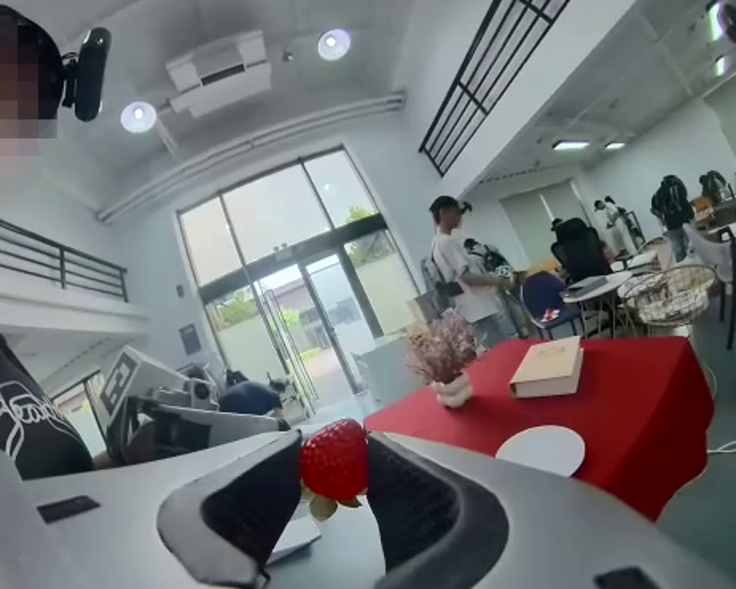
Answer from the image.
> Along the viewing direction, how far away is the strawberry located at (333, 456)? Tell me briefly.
0.09 m or so.
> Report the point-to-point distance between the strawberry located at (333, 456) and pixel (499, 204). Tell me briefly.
It comes to 5.37 m.
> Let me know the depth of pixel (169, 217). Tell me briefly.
Its depth is about 3.38 m.
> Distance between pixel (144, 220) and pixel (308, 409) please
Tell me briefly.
4.53 m or so.
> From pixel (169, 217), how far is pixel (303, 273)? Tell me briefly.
The distance is about 2.70 m.
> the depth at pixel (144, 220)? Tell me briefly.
Its depth is about 3.24 m.
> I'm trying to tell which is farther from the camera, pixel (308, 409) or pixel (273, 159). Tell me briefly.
I think pixel (273, 159).
